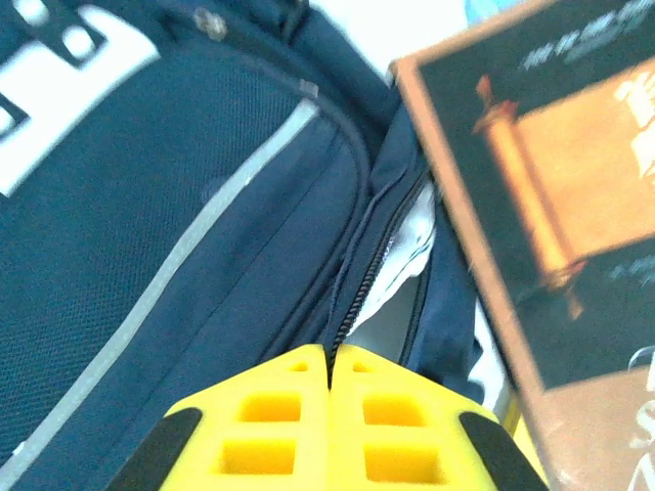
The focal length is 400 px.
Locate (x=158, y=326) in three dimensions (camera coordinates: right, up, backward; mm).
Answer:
(-64, -32, -152)

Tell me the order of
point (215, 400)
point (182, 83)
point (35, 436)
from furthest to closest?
1. point (182, 83)
2. point (35, 436)
3. point (215, 400)

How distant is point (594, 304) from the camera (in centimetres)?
15.1

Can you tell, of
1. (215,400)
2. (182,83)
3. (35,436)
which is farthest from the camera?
(182,83)

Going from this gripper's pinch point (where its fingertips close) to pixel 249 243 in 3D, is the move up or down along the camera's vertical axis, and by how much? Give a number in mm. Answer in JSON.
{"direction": "up", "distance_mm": 30}

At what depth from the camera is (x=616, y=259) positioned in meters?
0.15

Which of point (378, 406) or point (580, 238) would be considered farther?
point (580, 238)

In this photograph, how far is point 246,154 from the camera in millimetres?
174

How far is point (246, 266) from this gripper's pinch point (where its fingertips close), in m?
0.08

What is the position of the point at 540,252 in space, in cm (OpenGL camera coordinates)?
(8.4, -0.3, -15.5)

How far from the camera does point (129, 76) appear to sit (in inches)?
7.20

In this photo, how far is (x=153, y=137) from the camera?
6.93 inches

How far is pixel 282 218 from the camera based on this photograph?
0.17 meters

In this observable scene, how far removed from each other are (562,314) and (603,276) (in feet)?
0.07

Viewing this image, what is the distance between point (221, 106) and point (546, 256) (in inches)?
5.93

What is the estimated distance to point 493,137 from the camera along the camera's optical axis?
0.16m

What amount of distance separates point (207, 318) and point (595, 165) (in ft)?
0.52

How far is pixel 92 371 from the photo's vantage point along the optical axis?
0.475 ft

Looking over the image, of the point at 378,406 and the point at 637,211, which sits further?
the point at 637,211

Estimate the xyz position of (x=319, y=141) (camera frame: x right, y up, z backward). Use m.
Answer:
(-0.003, 0.045, -0.178)

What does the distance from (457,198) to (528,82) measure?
0.05m

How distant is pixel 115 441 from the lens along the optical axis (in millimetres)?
145

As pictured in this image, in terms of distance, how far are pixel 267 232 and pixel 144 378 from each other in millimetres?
73

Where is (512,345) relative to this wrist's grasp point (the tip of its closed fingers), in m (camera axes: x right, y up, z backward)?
(0.072, -0.010, -0.061)

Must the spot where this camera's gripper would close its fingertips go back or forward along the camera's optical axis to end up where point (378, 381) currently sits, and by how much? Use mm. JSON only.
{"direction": "back", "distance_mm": 22}

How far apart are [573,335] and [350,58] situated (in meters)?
0.16
